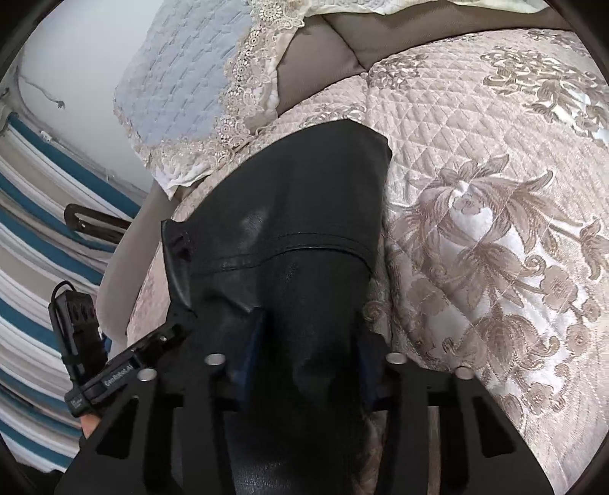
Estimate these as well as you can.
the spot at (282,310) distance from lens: 12 cm.
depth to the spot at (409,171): 17 cm.
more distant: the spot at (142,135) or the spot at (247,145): The spot at (142,135).
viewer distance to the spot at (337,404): 9 cm.
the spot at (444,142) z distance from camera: 15 cm.
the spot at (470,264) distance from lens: 10 cm.
